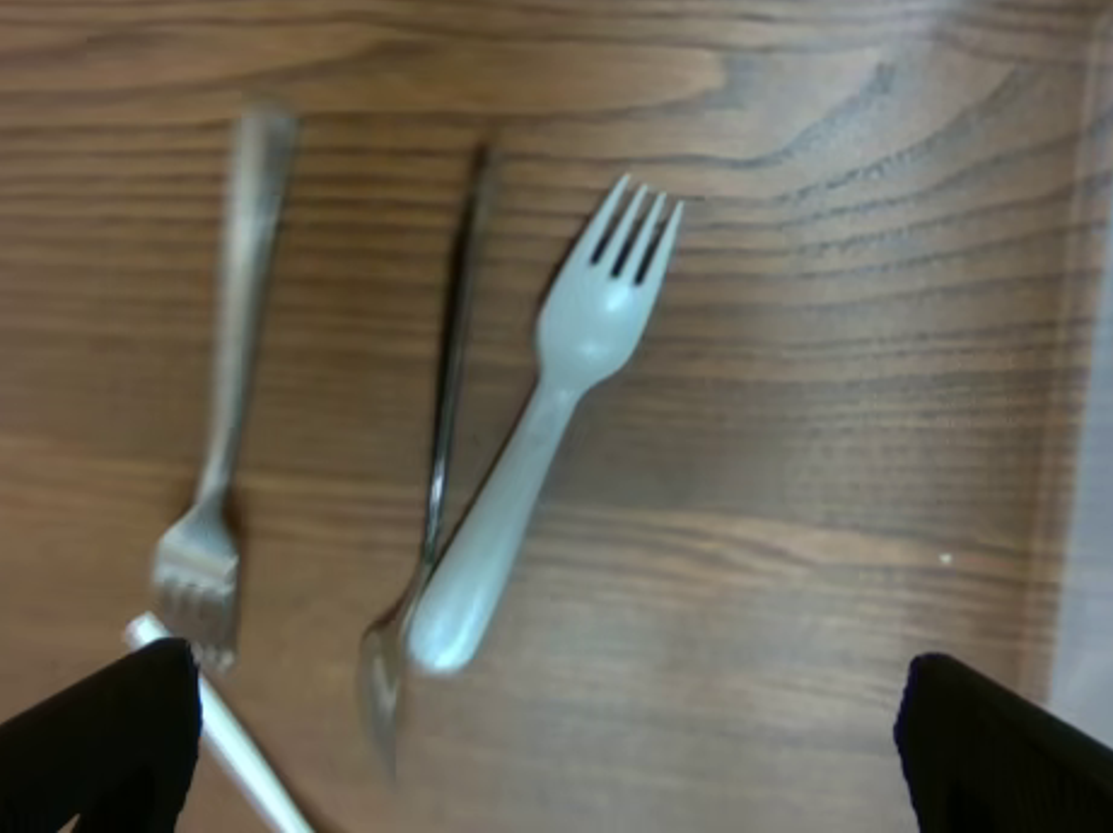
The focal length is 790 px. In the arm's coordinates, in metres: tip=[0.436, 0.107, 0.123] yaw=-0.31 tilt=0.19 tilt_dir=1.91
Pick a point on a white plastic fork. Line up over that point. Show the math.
White plastic fork: at (607, 286)
Going straight down, the gripper lands at: (603, 385)
Offset right in the picture ≈ 0.000 m
Offset up in the picture ≈ 0.028 m
Picture right, in the arm's axes = (cos(yaw), sin(yaw)) = (cos(-0.31), sin(-0.31)) = (0.952, -0.305)
Picture up, in the arm's axes = (-sin(yaw), cos(yaw)) = (0.305, 0.952)
Move = offset right · picture right + offset up · picture up = 0.000 · (0.952, -0.305) + 0.028 · (0.305, 0.952) = (0.009, 0.027) m
Target = tip + move = (0.436, 0.107) + (0.009, 0.027) = (0.445, 0.134) m
Distance to move = √(0.009² + 0.027²) = 0.028 m
Lined up to begin with (within 0.02 m)? 0.028 ≥ 0.02, so no
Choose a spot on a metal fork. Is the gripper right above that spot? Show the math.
Metal fork: at (194, 554)
Going straight down, the gripper lands at: (603, 385)
Offset right in the picture ≈ -0.125 m
Offset up in the picture ≈ -0.059 m
Picture right, in the arm's axes = (cos(yaw), sin(yaw)) = (cos(-0.31), sin(-0.31)) = (0.952, -0.305)
Picture up, in the arm's axes = (-sin(yaw), cos(yaw)) = (0.305, 0.952)
Move = offset right · picture right + offset up · picture up = -0.125 · (0.952, -0.305) + (-0.059) · (0.305, 0.952) = (-0.137, -0.018) m
Target = tip + move = (0.436, 0.107) + (-0.137, -0.018) = (0.299, 0.089) m
Distance to move = √((-0.137)² + (-0.018)²) = 0.138 m
Lined up (within 0.02 m)? 0.138 ≥ 0.02, so no
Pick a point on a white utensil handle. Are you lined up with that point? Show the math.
White utensil handle: at (462, 595)
Going straight down, the gripper lands at: (603, 385)
Offset right in the picture ≈ -0.042 m
Offset up in the picture ≈ -0.069 m
Picture right, in the arm's axes = (cos(yaw), sin(yaw)) = (cos(-0.31), sin(-0.31)) = (0.952, -0.305)
Picture up, in the arm's axes = (-sin(yaw), cos(yaw)) = (0.305, 0.952)
Move = offset right · picture right + offset up · picture up = -0.042 · (0.952, -0.305) + (-0.069) · (0.305, 0.952) = (-0.061, -0.053) m
Target = tip + move = (0.436, 0.107) + (-0.061, -0.053) = (0.375, 0.054) m
Distance to move = √((-0.061)² + (-0.053)²) = 0.081 m
Lined up (within 0.02 m)? 0.081 ≥ 0.02, so no
